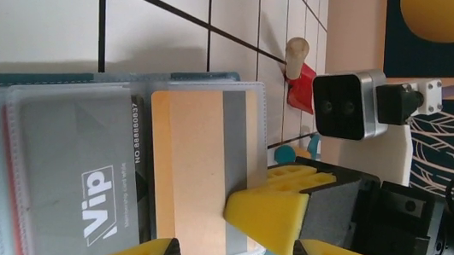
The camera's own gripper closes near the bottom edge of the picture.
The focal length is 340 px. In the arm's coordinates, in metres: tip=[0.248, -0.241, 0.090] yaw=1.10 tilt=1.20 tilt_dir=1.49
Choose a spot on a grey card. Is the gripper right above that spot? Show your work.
Grey card: at (75, 182)
Going straight down, the gripper lands at: (59, 219)
Offset right in the picture ≈ 0.007 m
Offset up in the picture ≈ 0.013 m
Picture right, in the arm's axes = (cos(yaw), sin(yaw)) = (cos(1.10), sin(1.10)) = (0.454, 0.891)
Picture up, in the arm's axes = (-sin(yaw), cos(yaw)) = (-0.891, 0.454)
Move = offset right × picture right + offset up × picture up = 0.007 × (0.454, 0.891) + 0.013 × (-0.891, 0.454) = (-0.008, 0.012) m
Goal = tip + move = (0.248, -0.241) + (-0.008, 0.012) = (0.240, -0.229) m
Length of the move = √((-0.008)² + 0.012²) = 0.014 m
Lined up (within 0.02 m)? 0.014 < 0.02, so yes
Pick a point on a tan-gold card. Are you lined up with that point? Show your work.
Tan-gold card: at (199, 172)
Going straight down, the gripper lands at: (59, 219)
Offset right in the picture ≈ 0.059 m
Offset up in the picture ≈ 0.008 m
Picture right, in the arm's axes = (cos(yaw), sin(yaw)) = (cos(1.10), sin(1.10)) = (0.454, 0.891)
Picture up, in the arm's axes = (-sin(yaw), cos(yaw)) = (-0.891, 0.454)
Move = offset right × picture right + offset up × picture up = 0.059 × (0.454, 0.891) + 0.008 × (-0.891, 0.454) = (0.020, 0.056) m
Goal = tip + move = (0.248, -0.241) + (0.020, 0.056) = (0.268, -0.185) m
Length of the move = √(0.020² + 0.056²) = 0.059 m
Lined up (within 0.02 m)? 0.059 ≥ 0.02, so no
